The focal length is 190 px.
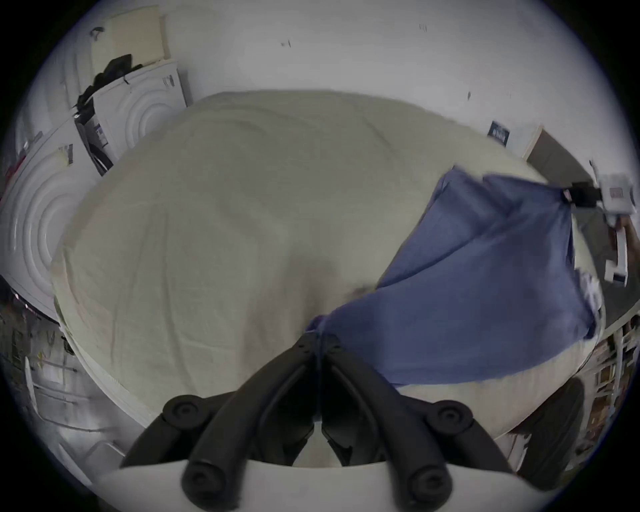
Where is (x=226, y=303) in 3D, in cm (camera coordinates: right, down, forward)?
(-8.2, 4.0, 14.9)

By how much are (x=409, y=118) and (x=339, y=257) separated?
23.80 inches

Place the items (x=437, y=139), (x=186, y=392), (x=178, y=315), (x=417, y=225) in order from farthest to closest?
1. (x=437, y=139)
2. (x=417, y=225)
3. (x=178, y=315)
4. (x=186, y=392)

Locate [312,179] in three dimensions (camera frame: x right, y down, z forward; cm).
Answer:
(-1.0, -9.9, 23.1)

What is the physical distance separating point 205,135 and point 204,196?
0.256m

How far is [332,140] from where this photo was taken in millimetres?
296

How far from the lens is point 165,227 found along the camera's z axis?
18.8 centimetres

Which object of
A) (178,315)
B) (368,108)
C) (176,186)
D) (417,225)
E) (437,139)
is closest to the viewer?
(178,315)

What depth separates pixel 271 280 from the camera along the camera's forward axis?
0.532 ft

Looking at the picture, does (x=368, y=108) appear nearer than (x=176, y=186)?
No

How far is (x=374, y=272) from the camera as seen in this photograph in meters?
0.170

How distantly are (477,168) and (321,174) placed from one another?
0.400 m

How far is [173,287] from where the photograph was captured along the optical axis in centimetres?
15.2

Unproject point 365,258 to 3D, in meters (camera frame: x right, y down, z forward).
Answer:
(0.043, 0.001, 0.177)

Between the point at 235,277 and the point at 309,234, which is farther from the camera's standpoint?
the point at 309,234

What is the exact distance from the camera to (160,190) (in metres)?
0.226

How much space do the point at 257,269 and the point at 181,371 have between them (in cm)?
11.9

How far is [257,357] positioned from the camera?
129 millimetres

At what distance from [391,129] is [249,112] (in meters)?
0.379

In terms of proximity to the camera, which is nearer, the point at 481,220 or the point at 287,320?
the point at 287,320

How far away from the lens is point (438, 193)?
0.768 ft

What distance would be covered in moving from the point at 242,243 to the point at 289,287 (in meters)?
0.068

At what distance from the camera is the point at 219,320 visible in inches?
5.55
